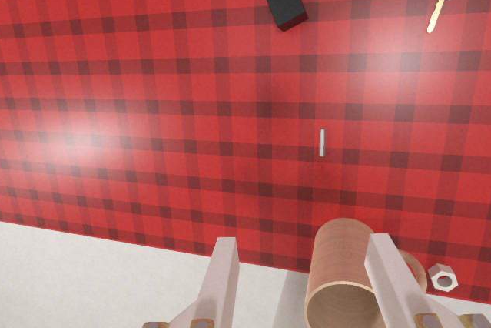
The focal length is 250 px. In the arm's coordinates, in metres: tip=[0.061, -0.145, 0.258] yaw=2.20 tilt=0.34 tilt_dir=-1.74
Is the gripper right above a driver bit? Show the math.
Driver bit: pixel (322, 142)
Where the gripper would land: (326, 143)
Error right in the image ≈ -0.005 m
Error up in the image ≈ 0.003 m
Image right, in the arm's axes = (cos(yaw), sin(yaw)) = (cos(2.20), sin(2.20)) = (-0.589, 0.808)
Image up, in the arm's axes = (-sin(yaw), cos(yaw)) = (-0.808, -0.589)
Move = error right × image right + error up × image up = -0.005 × (-0.589, 0.808) + 0.003 × (-0.808, -0.589) = (0.001, -0.006) m
Goal = tip + move = (0.061, -0.145) + (0.001, -0.006) = (0.062, -0.151) m
Distance to move = √(0.001² + (-0.006)²) = 0.006 m
Lined up (within 0.02 m)? 0.006 < 0.02, so yes
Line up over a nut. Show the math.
Nut: pixel (444, 282)
Where the gripper would land: (326, 143)
Error right in the image ≈ 0.146 m
Error up in the image ≈ -0.170 m
Image right, in the arm's axes = (cos(yaw), sin(yaw)) = (cos(2.20), sin(2.20)) = (-0.589, 0.808)
Image up, in the arm's axes = (-sin(yaw), cos(yaw)) = (-0.808, -0.589)
Move = error right × image right + error up × image up = 0.146 × (-0.589, 0.808) + (-0.170) × (-0.808, -0.589) = (0.051, 0.218) m
Goal = tip + move = (0.061, -0.145) + (0.051, 0.218) = (0.112, 0.073) m
Distance to move = √(0.051² + 0.218²) = 0.224 m
Lined up before moving (within 0.02 m)? 0.224 ≥ 0.02, so no
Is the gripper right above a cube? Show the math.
Cube: pixel (286, 7)
Where the gripper would land: (326, 143)
Error right in the image ≈ -0.041 m
Error up in the image ≈ 0.147 m
Image right, in the arm's axes = (cos(yaw), sin(yaw)) = (cos(2.20), sin(2.20)) = (-0.589, 0.808)
Image up, in the arm's axes = (-sin(yaw), cos(yaw)) = (-0.808, -0.589)
Move = error right × image right + error up × image up = -0.041 × (-0.589, 0.808) + 0.147 × (-0.808, -0.589) = (-0.095, -0.120) m
Goal = tip + move = (0.061, -0.145) + (-0.095, -0.120) = (-0.034, -0.265) m
Distance to move = √((-0.095)² + (-0.120)²) = 0.153 m
Lined up (within 0.02 m)? 0.153 ≥ 0.02, so no
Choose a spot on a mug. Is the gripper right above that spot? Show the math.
Mug: pixel (346, 267)
Where the gripper would land: (326, 143)
Error right in the image ≈ 0.025 m
Error up in the image ≈ -0.098 m
Image right, in the arm's axes = (cos(yaw), sin(yaw)) = (cos(2.20), sin(2.20)) = (-0.589, 0.808)
Image up, in the arm's axes = (-sin(yaw), cos(yaw)) = (-0.808, -0.589)
Move = error right × image right + error up × image up = 0.025 × (-0.589, 0.808) + (-0.098) × (-0.808, -0.589) = (0.064, 0.078) m
Goal = tip + move = (0.061, -0.145) + (0.064, 0.078) = (0.125, -0.067) m
Distance to move = √(0.064² + 0.078²) = 0.101 m
Lined up (within 0.02 m)? 0.101 ≥ 0.02, so no
